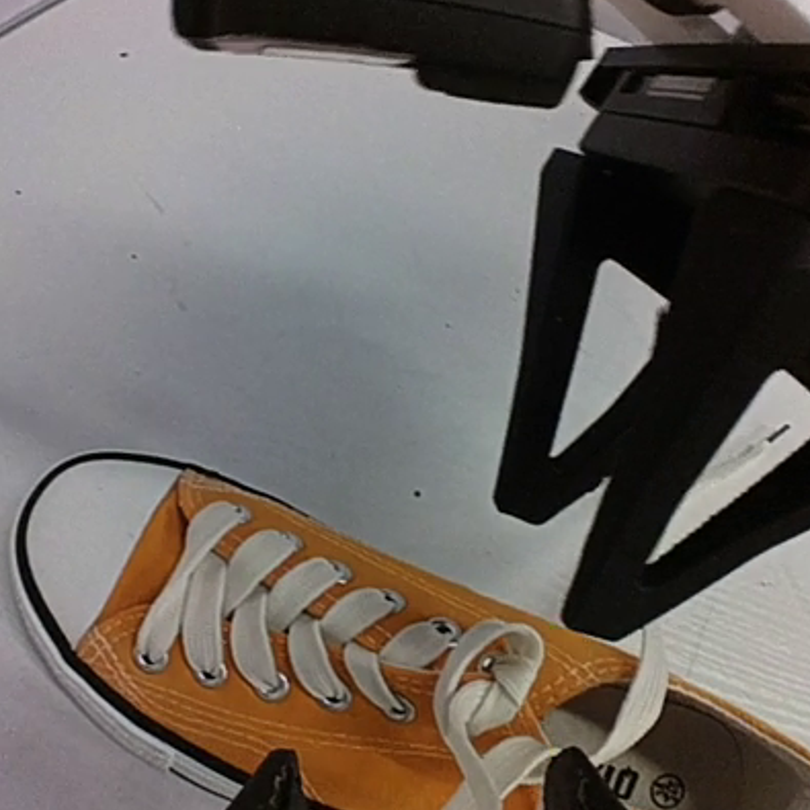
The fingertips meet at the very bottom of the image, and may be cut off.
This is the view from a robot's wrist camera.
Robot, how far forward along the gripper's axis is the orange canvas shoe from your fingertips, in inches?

Around 2.6 inches

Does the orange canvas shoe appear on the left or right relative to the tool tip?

Left

